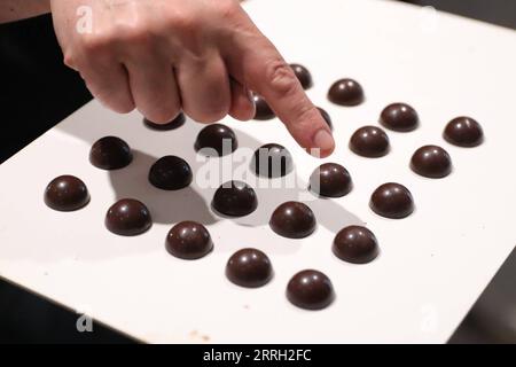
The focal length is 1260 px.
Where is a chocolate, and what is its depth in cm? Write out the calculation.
Pixel: (310, 290)
Endpoints: (287, 287), (334, 294)
Apparent size = sqrt((334 - 287)^2 + (294 - 287)^2) = 48 px
Actual size ≈ 2.9 cm
Distance from the camera = focal length * actual size / apparent size = 1260 * 2.9 / 48 = 76.1 cm
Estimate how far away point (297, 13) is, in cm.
109.7
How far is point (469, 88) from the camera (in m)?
0.993
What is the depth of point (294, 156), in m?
0.911
